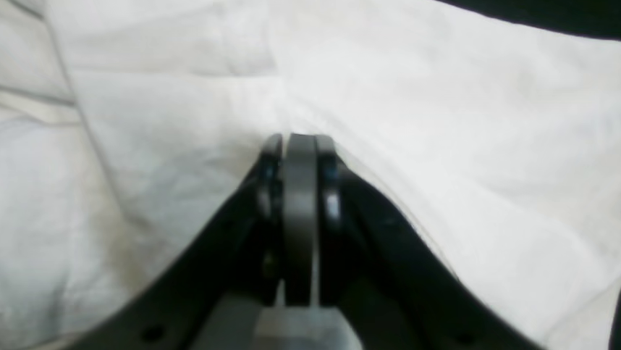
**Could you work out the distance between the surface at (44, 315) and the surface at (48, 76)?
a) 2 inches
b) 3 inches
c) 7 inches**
b

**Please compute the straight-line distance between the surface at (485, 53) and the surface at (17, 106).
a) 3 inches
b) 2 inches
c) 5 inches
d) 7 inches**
d

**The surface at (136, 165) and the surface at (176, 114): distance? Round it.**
1 inch

